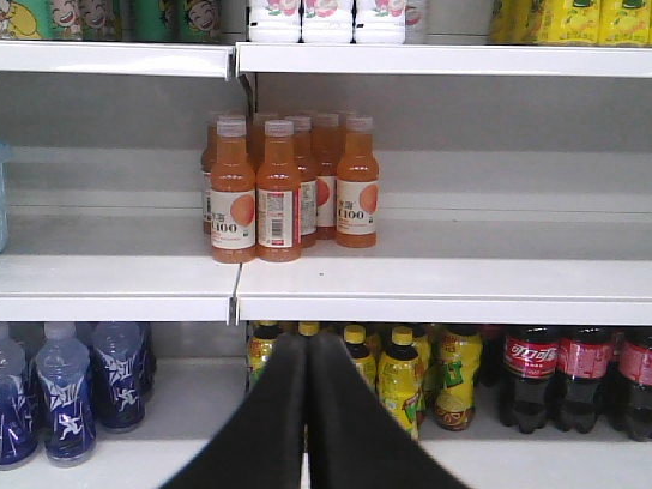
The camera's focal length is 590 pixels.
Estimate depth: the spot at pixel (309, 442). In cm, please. 10.3 cm
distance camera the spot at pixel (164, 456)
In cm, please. 89.0 cm
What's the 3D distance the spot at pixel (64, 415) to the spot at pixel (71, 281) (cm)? 21.6 cm
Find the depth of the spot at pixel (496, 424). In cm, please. 98.5 cm
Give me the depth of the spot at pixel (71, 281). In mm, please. 750 mm
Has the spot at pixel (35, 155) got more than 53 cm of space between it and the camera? yes
